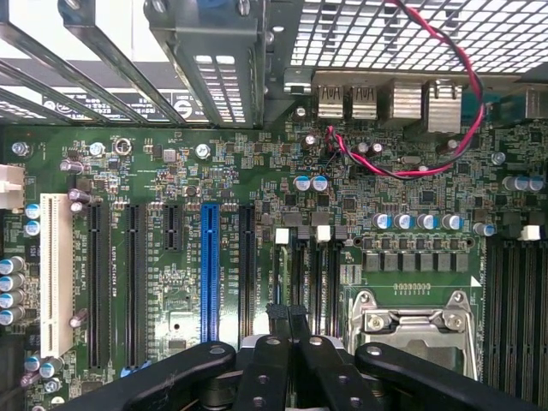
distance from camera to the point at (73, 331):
18.8 cm
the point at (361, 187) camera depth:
19.4 cm
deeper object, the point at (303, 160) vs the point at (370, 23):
The point at (303, 160)
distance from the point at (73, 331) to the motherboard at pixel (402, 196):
20.3 cm
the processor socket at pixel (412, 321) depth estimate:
19.1 cm
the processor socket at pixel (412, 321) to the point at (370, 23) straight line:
15.6 cm
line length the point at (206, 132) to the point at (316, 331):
12.9 cm
